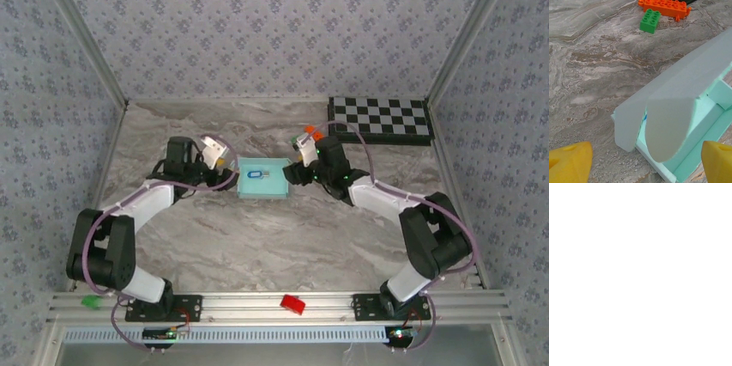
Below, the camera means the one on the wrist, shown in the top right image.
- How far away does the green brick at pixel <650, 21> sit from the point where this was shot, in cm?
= 30.2
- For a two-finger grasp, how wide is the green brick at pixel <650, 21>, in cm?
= 3.2
